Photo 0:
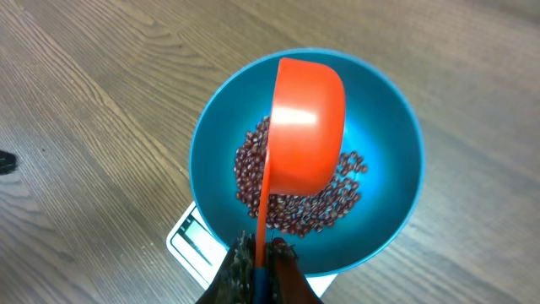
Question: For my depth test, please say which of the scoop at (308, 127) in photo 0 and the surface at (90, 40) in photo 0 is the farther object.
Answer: the surface at (90, 40) in photo 0

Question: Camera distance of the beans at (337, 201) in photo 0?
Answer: 0.24 m

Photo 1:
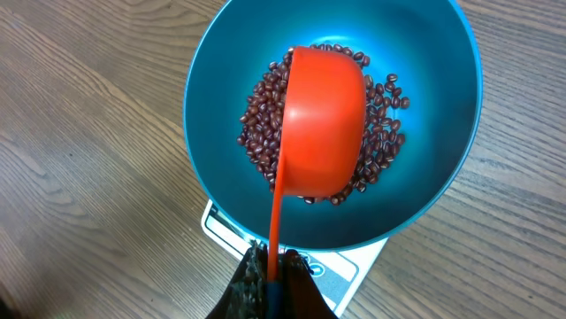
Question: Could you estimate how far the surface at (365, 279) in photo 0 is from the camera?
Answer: 0.26 m

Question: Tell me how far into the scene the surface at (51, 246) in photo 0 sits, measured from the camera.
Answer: 0.33 m

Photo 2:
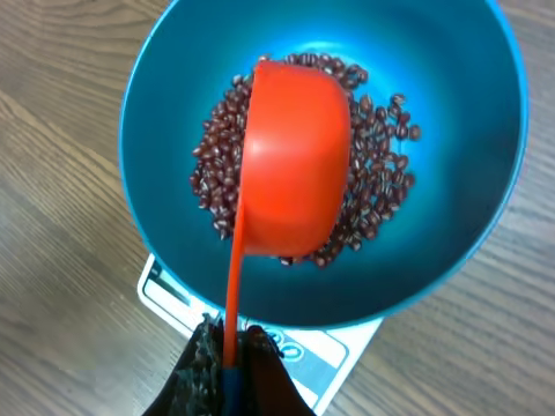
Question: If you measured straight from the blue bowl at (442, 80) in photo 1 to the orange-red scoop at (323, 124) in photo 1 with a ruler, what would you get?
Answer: 0.10 m

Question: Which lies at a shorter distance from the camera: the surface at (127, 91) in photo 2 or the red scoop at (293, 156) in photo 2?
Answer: the red scoop at (293, 156) in photo 2

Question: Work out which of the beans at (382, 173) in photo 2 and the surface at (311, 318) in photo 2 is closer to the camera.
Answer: the surface at (311, 318) in photo 2

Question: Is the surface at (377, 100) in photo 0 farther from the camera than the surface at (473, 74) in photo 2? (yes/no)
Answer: yes

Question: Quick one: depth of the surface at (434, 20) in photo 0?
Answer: 0.31 m

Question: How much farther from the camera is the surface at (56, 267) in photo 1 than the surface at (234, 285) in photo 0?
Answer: 0.32 m

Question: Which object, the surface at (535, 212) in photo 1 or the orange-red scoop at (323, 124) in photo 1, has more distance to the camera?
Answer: the surface at (535, 212) in photo 1

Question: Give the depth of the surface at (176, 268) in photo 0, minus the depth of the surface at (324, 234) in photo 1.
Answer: 0.12 m

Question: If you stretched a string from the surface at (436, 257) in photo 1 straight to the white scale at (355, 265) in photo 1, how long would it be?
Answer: 0.06 m

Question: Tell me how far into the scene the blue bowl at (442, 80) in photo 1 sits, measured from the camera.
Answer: 0.16 m

